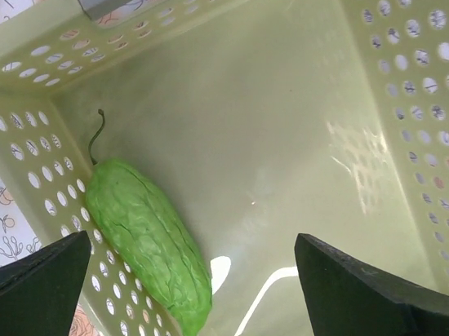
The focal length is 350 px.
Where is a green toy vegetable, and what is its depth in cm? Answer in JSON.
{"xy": [130, 207], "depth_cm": 19.5}
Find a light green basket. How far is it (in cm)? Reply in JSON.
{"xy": [299, 130], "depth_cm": 23.1}
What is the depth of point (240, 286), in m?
0.254
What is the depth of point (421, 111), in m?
0.192
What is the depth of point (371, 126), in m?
0.231
